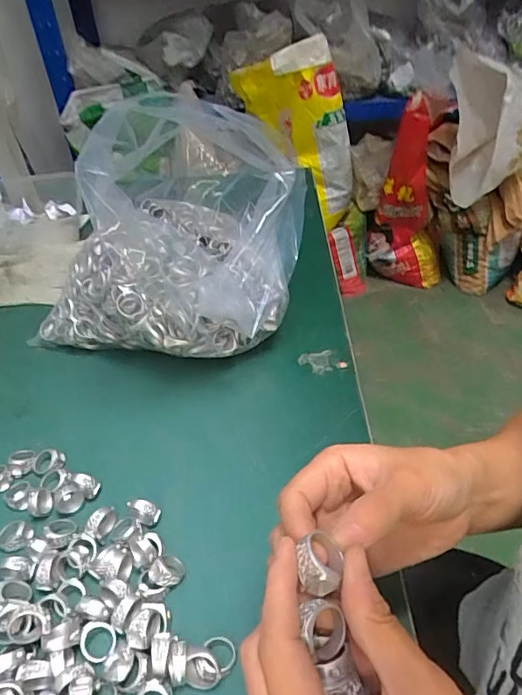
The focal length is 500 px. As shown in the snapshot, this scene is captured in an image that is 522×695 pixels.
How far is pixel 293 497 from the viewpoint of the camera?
23.0 centimetres

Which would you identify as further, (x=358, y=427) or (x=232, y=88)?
(x=232, y=88)

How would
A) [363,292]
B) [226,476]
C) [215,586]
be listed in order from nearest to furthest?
[215,586] → [226,476] → [363,292]

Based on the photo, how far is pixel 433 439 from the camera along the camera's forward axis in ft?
4.706

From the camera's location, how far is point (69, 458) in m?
0.412

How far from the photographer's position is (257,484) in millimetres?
397

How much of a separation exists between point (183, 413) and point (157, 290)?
11.5cm

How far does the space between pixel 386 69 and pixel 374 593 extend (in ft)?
6.502

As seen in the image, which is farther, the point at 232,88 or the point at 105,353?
the point at 232,88

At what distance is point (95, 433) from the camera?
0.432 metres

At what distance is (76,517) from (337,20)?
5.716 feet

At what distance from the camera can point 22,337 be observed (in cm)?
55.0

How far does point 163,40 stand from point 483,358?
160.8 cm

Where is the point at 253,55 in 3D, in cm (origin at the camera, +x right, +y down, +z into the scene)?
(-2.7, -101.2, 173.9)

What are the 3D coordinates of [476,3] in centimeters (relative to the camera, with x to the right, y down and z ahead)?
(70.9, -113.5, 163.1)

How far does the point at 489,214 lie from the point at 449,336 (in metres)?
0.453

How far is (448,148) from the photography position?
5.773 ft

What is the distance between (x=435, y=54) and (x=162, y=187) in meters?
1.514

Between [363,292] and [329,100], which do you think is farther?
[363,292]

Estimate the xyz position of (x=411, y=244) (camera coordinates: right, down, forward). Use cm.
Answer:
(55.9, -38.2, 183.4)

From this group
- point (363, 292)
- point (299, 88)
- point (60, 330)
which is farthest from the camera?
point (363, 292)

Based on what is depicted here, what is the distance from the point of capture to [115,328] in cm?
47.3

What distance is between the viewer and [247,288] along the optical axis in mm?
470
